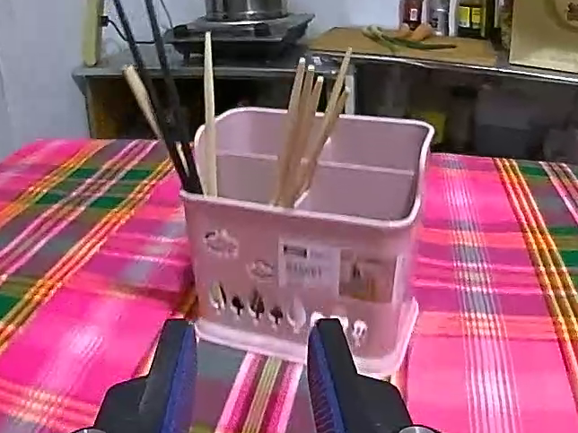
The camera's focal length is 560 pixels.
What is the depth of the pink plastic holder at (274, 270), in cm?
34.1
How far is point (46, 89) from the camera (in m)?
1.35
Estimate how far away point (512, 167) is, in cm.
62.9
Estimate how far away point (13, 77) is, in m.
1.25
